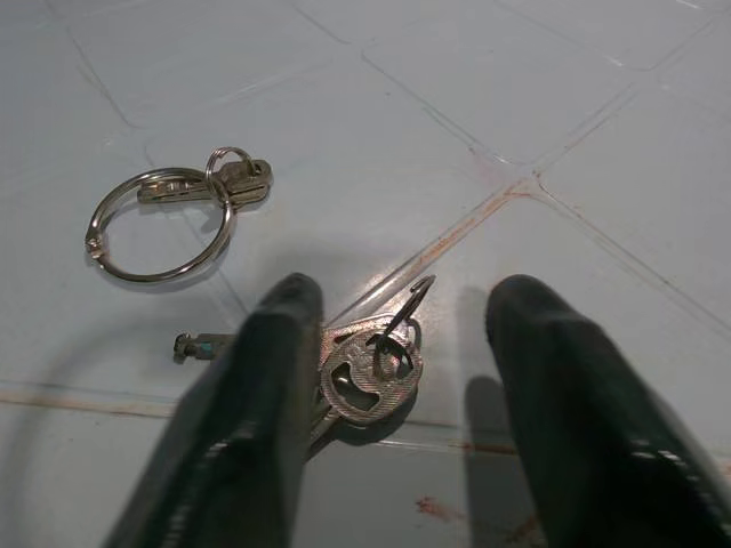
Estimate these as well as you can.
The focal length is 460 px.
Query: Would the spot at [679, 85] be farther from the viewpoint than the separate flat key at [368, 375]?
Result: yes
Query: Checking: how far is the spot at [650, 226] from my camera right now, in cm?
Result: 15 cm
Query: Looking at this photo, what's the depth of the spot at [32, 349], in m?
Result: 0.11 m
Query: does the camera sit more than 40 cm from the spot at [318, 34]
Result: no
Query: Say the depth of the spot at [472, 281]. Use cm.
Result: 13 cm
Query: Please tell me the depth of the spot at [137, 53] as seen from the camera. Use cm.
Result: 21 cm
